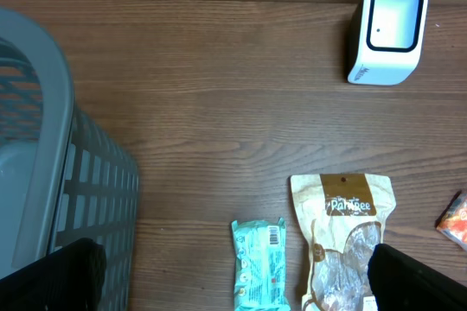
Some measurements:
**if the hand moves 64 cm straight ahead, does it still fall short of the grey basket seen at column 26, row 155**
No.

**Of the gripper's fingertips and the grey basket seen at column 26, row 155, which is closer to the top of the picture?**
The grey basket seen at column 26, row 155.

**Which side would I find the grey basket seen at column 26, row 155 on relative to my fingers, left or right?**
Left.

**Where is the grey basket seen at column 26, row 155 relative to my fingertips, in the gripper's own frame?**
Left: 29.7 cm; down: 10.1 cm; forward: 28.4 cm.

